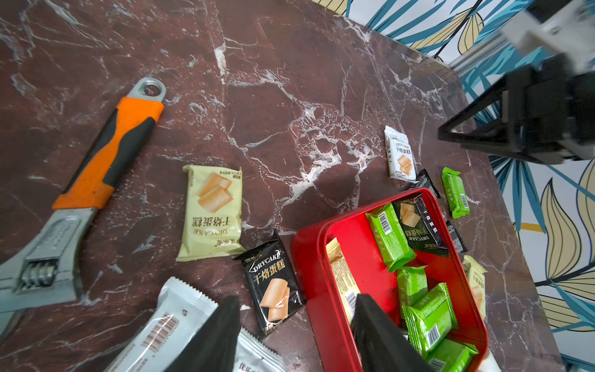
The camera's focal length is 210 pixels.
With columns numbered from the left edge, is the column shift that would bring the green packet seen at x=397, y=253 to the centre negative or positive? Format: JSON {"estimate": "negative"}
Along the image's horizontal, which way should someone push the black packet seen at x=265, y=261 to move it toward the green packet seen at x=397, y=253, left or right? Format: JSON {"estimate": "right"}
